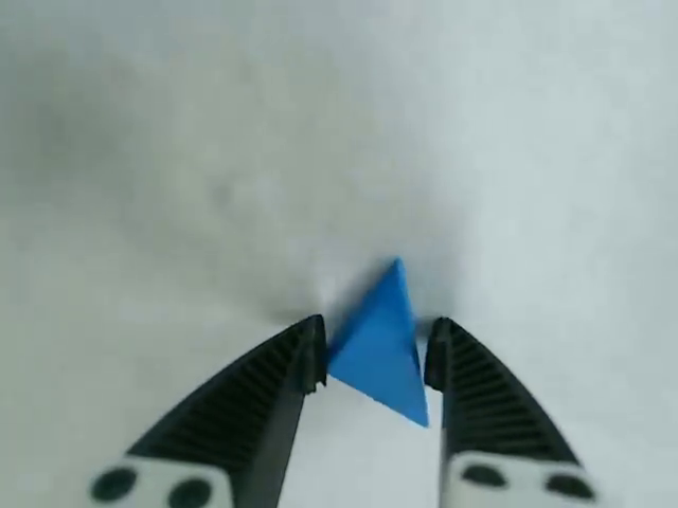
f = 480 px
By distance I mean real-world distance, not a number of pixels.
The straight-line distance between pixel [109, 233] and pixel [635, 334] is 137 mm.
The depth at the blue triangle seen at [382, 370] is 121 mm.
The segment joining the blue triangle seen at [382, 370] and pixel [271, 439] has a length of 38 mm.
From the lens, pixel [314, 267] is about 121 mm away.
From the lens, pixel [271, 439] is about 91 mm away.
